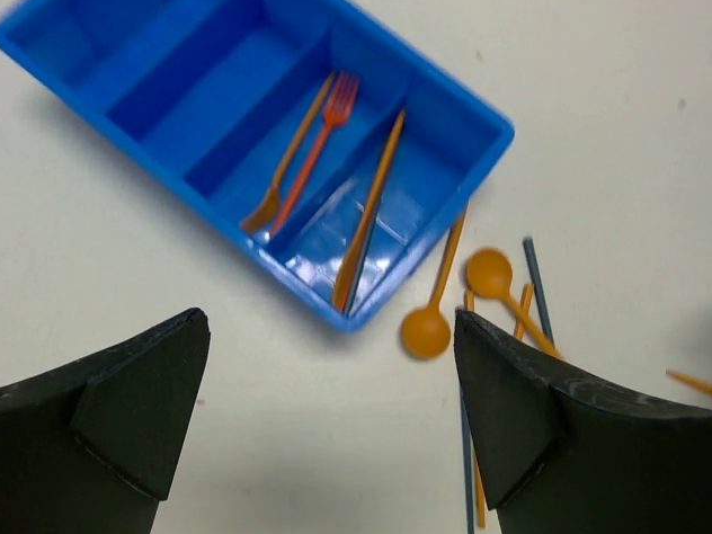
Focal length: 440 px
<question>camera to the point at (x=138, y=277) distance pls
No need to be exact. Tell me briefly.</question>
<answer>The point at (x=138, y=277) sits 37 centimetres from the camera.</answer>
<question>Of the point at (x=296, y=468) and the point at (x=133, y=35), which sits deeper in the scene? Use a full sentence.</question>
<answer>Of the pair the point at (x=296, y=468) and the point at (x=133, y=35), the one farther out is the point at (x=133, y=35).</answer>
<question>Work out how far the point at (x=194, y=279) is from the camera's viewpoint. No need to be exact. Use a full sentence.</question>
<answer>The point at (x=194, y=279) has a depth from the camera of 37 centimetres.</answer>
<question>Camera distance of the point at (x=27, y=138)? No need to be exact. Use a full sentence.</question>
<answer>The point at (x=27, y=138) has a depth from the camera of 38 centimetres.</answer>
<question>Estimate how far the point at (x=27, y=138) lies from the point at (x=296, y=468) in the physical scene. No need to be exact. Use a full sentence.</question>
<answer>The point at (x=296, y=468) and the point at (x=27, y=138) sit about 37 centimetres from each other.</answer>
